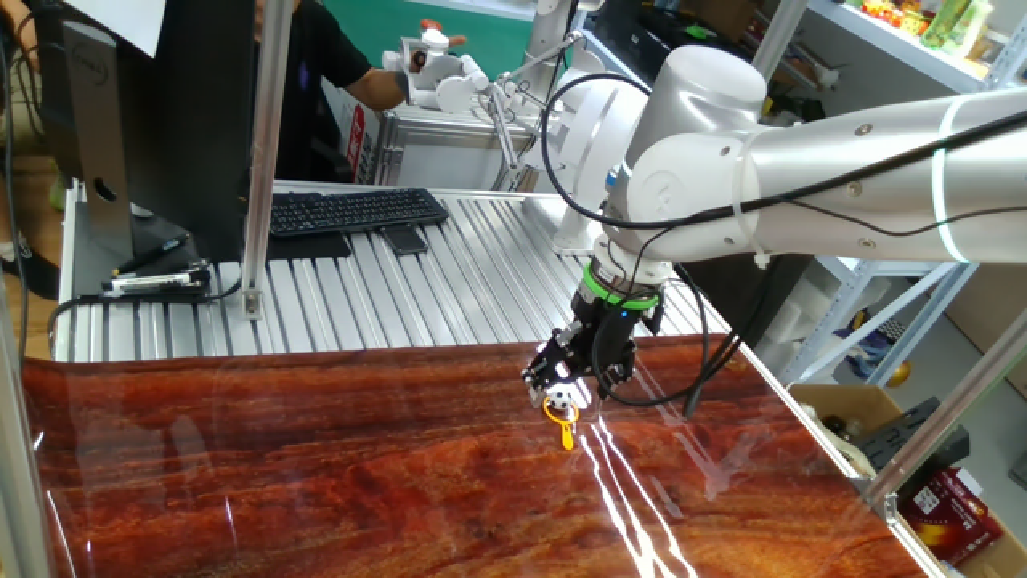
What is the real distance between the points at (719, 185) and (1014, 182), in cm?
18.1
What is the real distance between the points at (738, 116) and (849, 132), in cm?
15.7
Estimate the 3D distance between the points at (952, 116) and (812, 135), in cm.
8.2
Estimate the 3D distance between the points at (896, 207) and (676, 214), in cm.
15.7
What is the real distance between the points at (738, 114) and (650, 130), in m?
0.104
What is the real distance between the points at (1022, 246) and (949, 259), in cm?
4.6
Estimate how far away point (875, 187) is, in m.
0.433
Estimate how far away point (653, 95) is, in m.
0.689
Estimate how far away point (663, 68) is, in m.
0.678
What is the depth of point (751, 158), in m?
0.501
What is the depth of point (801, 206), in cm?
47.3
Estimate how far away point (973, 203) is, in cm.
39.5
